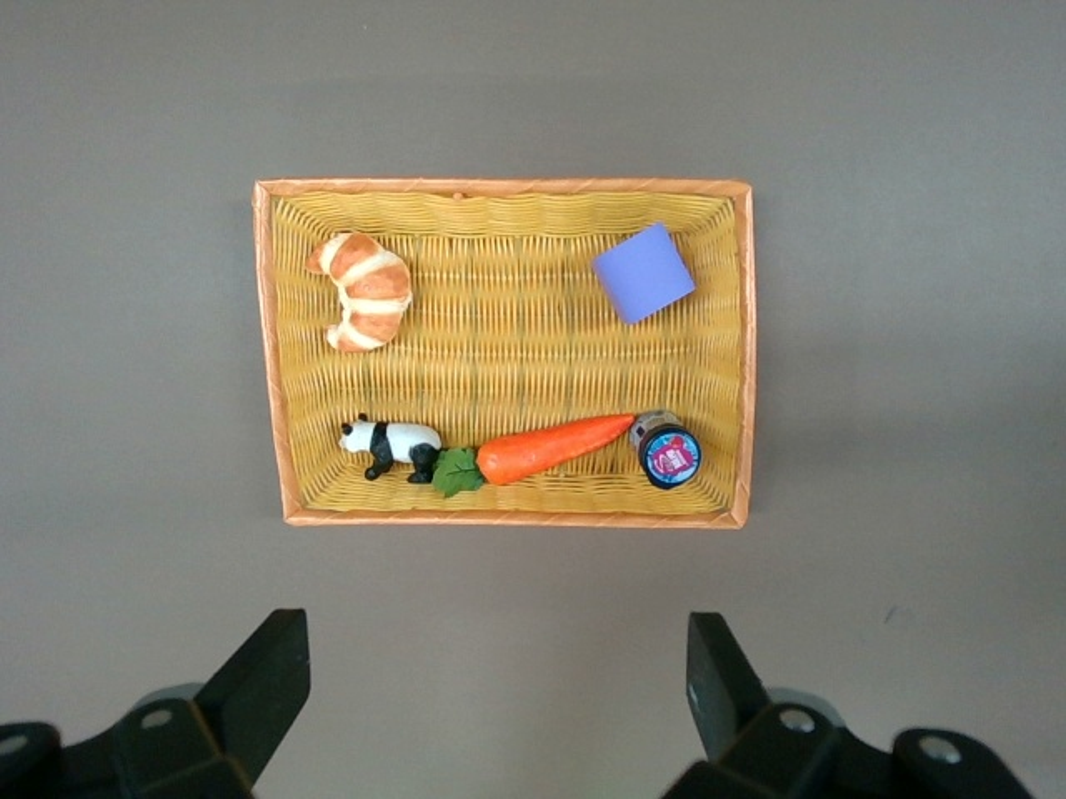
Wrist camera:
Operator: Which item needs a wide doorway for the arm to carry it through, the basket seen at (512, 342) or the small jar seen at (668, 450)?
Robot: the basket
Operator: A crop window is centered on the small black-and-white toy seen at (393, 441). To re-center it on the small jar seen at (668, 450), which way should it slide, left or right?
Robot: right
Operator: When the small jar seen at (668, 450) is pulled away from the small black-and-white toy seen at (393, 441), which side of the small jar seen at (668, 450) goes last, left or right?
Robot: left
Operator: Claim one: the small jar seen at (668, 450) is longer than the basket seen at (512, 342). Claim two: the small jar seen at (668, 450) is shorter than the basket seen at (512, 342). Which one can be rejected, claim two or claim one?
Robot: claim one
